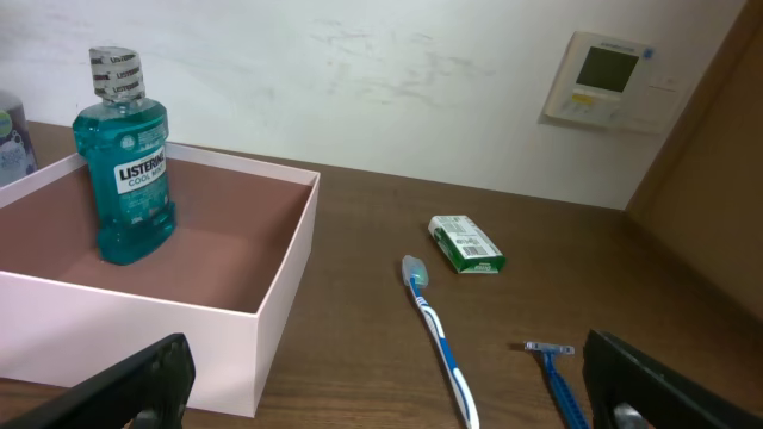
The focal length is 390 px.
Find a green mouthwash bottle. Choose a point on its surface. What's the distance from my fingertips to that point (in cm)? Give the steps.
Where the fingertips would meet: pixel (377, 355), depth ~ 9.5 cm
Green mouthwash bottle: pixel (121, 125), depth ~ 28.5 cm
Forward = object depth - fingertip depth = 28.5 - 9.5 = 19.0 cm
Right of the fingertips ~ -19.0 cm
Down from the fingertips ~ -10.0 cm
Distance = sqrt(forward**2 + right**2 + down**2) = sqrt(19.0**2 + (-19.0)**2 + (-10.0)**2) = 28.7 cm
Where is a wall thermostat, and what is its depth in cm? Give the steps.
Pixel: (602, 76)
Opposite edges: (590, 124), (608, 37)
Size in the image = sqrt((608 - 590)**2 + (124 - 37)**2) = 89 px
True size ~ 12.7 cm
Distance from the camera = focal length * true size / size in the image = 390 * 12.7 / 89 = 55.7 cm
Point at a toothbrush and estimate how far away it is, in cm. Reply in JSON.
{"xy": [414, 269], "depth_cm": 39.6}
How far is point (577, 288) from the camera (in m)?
0.453
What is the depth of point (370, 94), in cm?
57.4
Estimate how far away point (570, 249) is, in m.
0.537
